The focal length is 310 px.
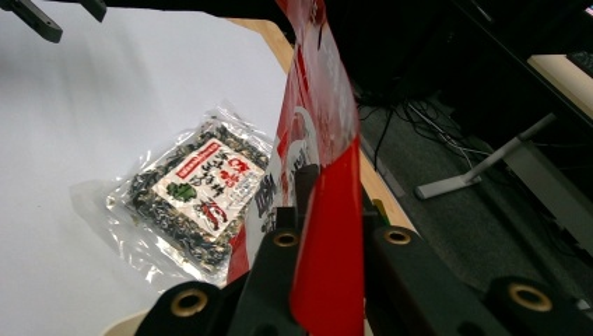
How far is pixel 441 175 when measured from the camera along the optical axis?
167.8cm

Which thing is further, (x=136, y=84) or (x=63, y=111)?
(x=136, y=84)

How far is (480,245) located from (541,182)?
1.315 feet

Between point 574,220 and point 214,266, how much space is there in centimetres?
166.4

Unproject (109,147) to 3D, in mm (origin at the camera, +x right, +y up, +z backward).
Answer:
(-242, 27, -393)

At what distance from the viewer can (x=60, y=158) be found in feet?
1.19

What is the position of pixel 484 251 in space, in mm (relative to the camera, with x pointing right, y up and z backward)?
(914, -403, -1464)

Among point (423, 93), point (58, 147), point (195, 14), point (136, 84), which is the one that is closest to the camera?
point (58, 147)

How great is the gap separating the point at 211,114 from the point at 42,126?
0.21 m

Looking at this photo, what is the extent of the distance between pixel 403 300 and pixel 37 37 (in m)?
0.61

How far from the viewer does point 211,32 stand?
23.78 inches

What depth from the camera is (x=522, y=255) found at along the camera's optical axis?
5.035ft

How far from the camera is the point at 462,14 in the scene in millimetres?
1007

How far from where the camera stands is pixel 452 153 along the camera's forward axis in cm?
183.4

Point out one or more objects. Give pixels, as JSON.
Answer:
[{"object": "red pouch", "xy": [318, 210]}]

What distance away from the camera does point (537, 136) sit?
1.51 meters

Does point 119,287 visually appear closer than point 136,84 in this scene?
Yes

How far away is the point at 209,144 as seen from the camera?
1.399 ft
